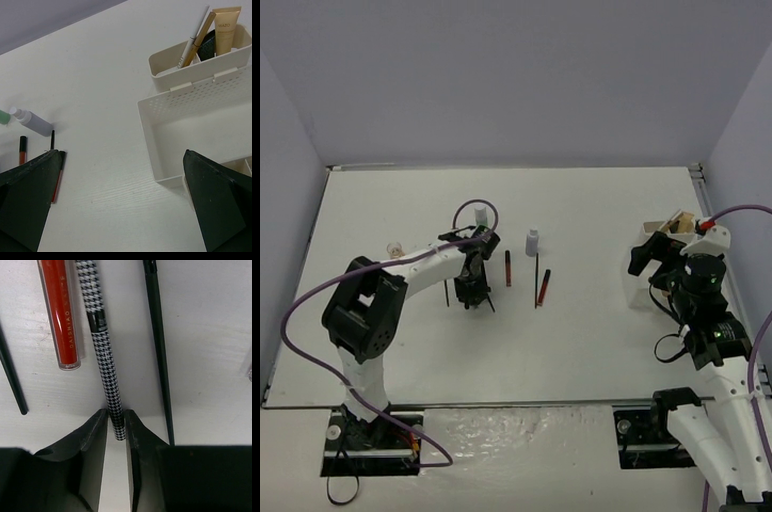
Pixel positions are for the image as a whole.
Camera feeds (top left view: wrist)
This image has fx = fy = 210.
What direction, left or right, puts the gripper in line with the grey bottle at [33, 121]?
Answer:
left
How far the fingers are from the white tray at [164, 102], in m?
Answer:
0.189 m
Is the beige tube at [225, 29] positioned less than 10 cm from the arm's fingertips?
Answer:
no
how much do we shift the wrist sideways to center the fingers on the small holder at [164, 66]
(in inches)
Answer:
right 2.5 in
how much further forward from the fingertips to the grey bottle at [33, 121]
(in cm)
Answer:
19.0 cm
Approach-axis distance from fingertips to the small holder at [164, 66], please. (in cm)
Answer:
18.5 cm
